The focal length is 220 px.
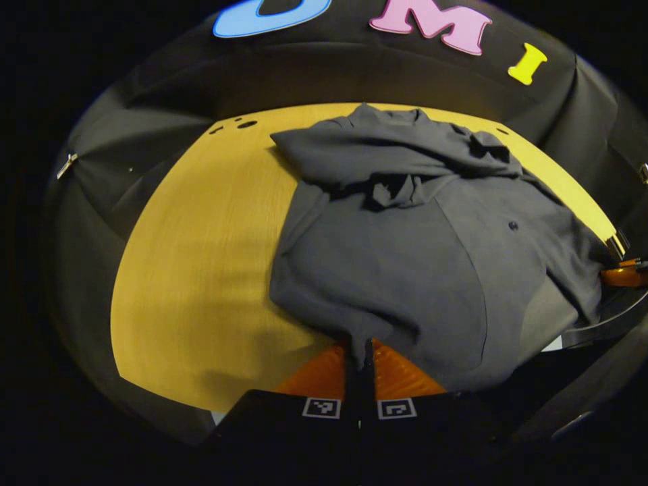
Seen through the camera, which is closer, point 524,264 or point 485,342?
point 485,342

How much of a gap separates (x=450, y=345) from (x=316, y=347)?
0.114 meters

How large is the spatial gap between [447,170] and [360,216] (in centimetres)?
15.8

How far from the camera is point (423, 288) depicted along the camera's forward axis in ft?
0.581

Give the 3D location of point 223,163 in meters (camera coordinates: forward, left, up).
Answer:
(0.361, 0.201, 0.171)

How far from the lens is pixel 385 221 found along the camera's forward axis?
22.9 cm

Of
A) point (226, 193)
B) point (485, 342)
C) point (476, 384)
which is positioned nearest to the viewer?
point (476, 384)

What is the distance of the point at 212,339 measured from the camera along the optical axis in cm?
16.6

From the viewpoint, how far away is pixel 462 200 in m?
0.243

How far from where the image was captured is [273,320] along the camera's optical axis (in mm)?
176

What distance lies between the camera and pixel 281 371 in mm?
146

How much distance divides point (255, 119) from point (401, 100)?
0.441m

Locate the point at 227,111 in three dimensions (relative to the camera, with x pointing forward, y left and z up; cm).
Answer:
(48.9, 31.5, 44.5)

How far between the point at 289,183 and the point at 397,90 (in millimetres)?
511

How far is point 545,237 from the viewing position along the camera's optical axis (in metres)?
0.189

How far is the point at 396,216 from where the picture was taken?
0.764 ft

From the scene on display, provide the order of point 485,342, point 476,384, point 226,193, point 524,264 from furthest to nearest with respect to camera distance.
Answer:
point 226,193, point 524,264, point 485,342, point 476,384

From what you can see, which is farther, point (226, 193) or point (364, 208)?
point (226, 193)

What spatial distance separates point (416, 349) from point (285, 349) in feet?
0.356

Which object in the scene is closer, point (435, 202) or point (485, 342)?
point (485, 342)

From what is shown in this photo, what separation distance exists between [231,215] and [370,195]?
0.179 meters

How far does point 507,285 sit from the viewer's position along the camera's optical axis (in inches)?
6.47

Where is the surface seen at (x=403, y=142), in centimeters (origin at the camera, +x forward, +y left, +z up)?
(25.2, -10.3, 15.9)
